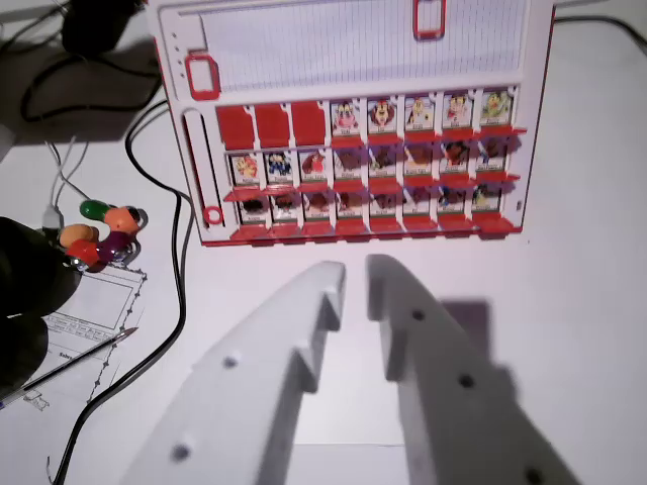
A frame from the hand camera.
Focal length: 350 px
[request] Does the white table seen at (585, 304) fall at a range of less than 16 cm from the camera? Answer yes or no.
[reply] No.
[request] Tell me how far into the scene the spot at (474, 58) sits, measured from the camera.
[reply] 27.5 cm.
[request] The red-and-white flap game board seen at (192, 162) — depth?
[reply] 31.5 cm.
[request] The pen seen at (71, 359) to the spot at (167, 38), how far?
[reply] 29.5 cm.
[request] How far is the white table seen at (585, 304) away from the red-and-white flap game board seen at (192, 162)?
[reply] 36.5 cm.
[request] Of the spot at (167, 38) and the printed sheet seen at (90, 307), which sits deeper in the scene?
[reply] The printed sheet seen at (90, 307).
